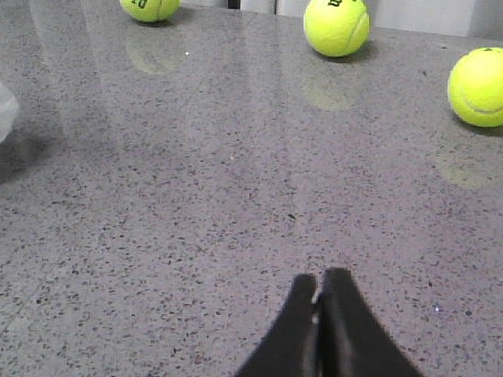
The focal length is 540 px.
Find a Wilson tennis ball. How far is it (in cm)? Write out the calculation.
Position in the image: (336, 21)
Edge pixels: (304, 22), (369, 22)
Apparent size = 369 - 304 = 65 px
Physical size ~ 6.6 cm
Depth = focal length * physical size / apparent size = 540 * 6.6 / 65 = 54.8 cm
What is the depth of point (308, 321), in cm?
9.1
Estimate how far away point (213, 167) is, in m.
0.403
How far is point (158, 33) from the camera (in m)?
0.598
